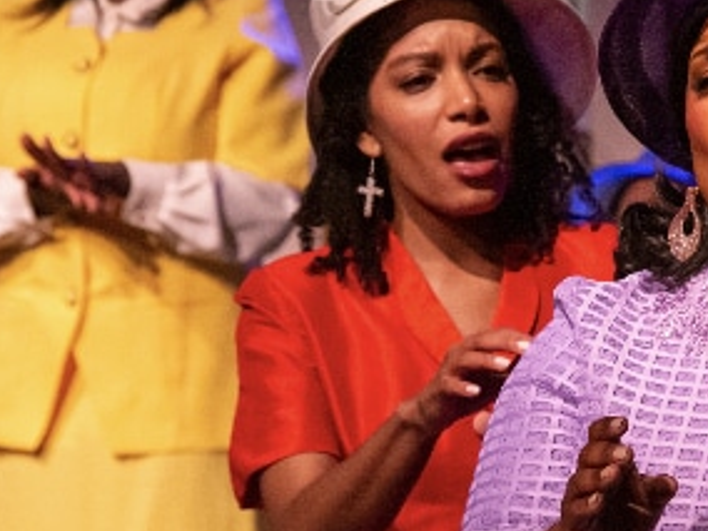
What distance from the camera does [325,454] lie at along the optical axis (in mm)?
4823

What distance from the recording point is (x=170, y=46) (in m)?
7.52

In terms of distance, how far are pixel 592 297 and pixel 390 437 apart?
702 millimetres

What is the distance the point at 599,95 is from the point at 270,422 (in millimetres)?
4089

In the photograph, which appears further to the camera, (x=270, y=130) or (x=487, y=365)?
(x=270, y=130)

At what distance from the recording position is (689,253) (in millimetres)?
3826

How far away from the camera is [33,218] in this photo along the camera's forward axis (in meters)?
7.48

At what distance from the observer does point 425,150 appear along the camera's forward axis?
5.15 meters

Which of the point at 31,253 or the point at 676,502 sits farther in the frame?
the point at 31,253

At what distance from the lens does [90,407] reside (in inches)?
294

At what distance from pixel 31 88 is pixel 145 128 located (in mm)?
269

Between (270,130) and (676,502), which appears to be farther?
(270,130)

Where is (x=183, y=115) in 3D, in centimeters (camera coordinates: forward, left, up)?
(747, 30, 26)

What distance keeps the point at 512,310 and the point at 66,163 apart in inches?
88.3

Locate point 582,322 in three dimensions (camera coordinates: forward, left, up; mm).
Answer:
(3756, -201, -51)

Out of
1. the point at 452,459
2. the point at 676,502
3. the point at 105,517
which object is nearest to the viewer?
the point at 676,502

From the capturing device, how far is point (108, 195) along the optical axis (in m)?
7.24

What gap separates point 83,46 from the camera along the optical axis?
7.61 m

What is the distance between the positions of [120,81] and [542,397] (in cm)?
389

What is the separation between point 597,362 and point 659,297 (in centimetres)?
14

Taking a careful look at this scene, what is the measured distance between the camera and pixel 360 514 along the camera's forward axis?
4568 millimetres

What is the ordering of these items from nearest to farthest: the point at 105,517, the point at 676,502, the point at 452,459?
the point at 676,502
the point at 452,459
the point at 105,517

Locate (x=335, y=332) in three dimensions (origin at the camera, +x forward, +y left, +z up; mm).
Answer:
(4990, 22, -79)
